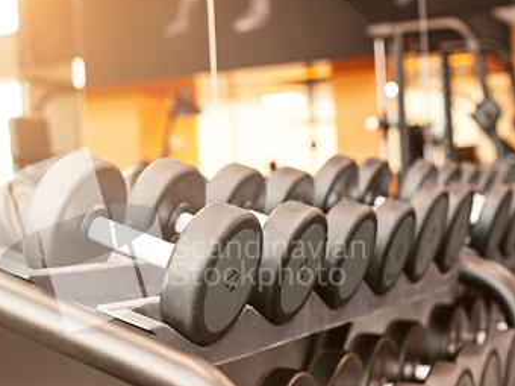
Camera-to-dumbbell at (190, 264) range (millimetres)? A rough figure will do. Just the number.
1122

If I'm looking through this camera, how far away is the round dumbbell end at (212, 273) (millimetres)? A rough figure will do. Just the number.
1129

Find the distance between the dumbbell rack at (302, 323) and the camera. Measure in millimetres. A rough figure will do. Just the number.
1380

